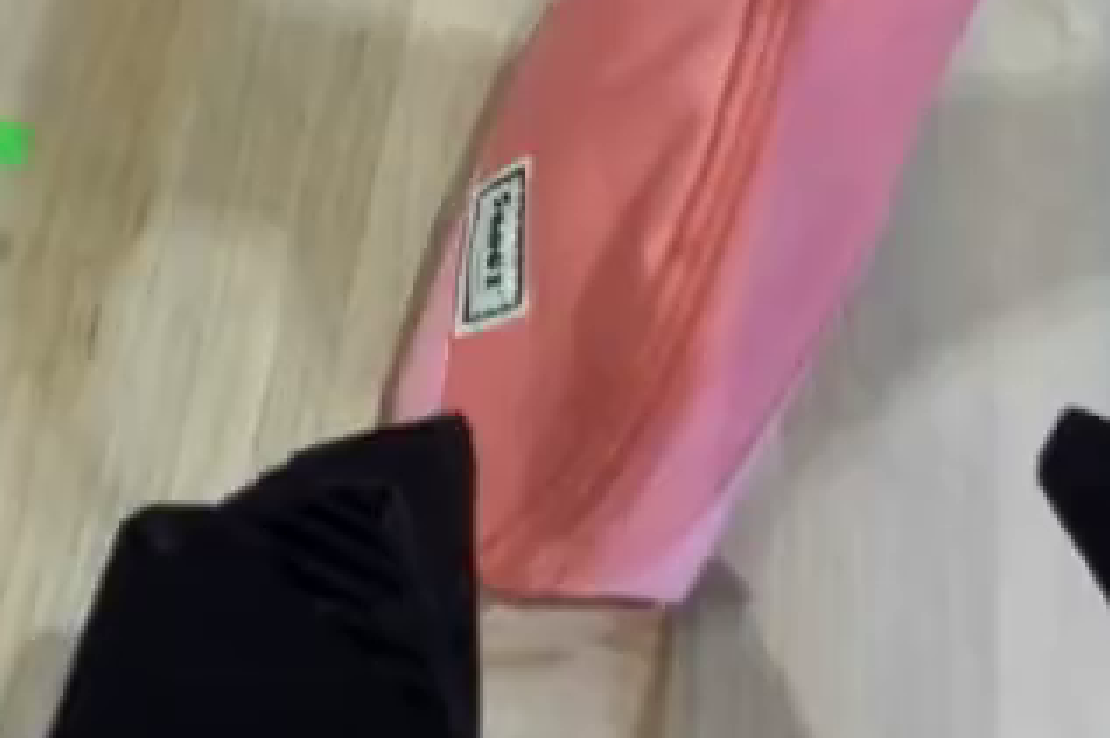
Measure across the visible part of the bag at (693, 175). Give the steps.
Real span ≈ 9.9 cm
Edges: (500, 89), (871, 255)
Span in the image = √((871 - 500)² + (255 - 89)²) = 406 px
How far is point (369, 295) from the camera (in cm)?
30.7
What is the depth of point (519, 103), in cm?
29.0
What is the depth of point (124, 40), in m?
0.311
